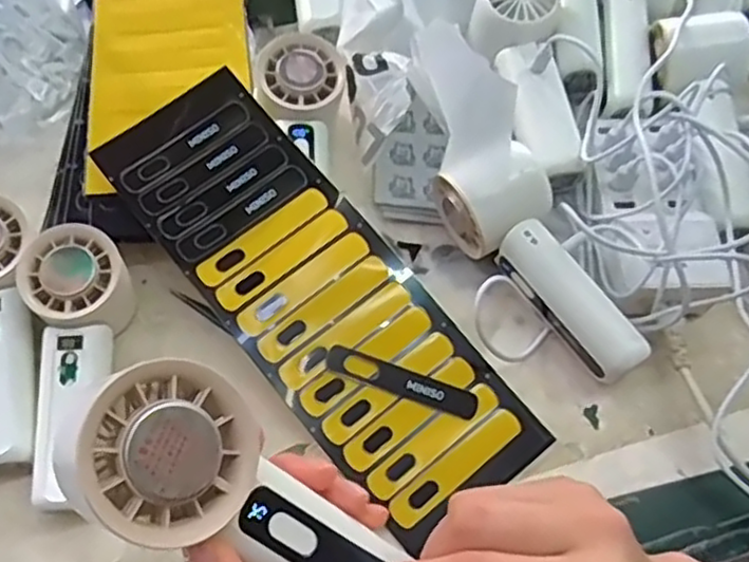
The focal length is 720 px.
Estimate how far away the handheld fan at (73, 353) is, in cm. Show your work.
Edge pixels: (51, 227), (69, 510)
Real span ≈ 15.8 cm
Apparent span = √((69 − 51)² + (510 − 227)²) = 284 px
Depth = focal length × real span / apparent span = 720 × 15.8 / 284 = 40.1 cm
